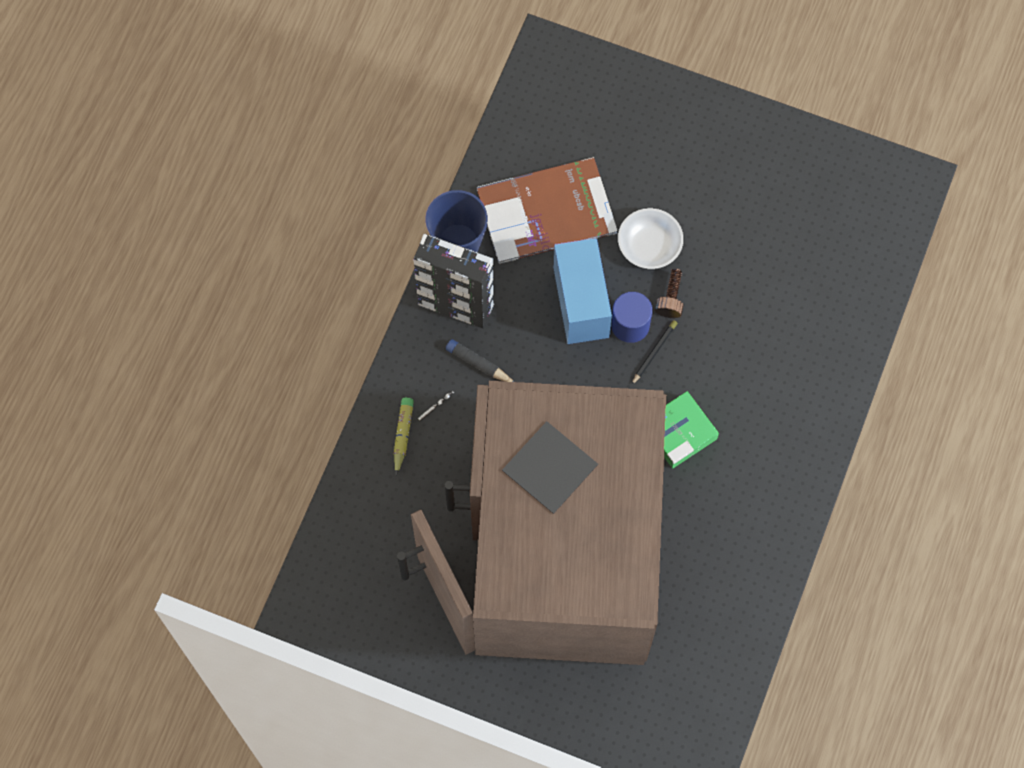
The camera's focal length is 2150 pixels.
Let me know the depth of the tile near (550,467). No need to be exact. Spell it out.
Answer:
Two hundred seventy-one centimetres
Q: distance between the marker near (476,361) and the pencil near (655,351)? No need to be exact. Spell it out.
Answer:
Twenty-five centimetres
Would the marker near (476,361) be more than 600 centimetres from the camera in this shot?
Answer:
Nope
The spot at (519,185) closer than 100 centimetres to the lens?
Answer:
Nope
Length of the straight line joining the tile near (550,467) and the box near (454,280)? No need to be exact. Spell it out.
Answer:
Thirty-two centimetres
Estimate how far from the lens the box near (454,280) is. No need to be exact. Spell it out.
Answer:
Two hundred eighty-eight centimetres
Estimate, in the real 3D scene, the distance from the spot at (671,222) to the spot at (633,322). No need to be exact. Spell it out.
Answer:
Eighteen centimetres
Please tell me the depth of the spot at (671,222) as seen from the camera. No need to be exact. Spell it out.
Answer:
Three hundred five centimetres
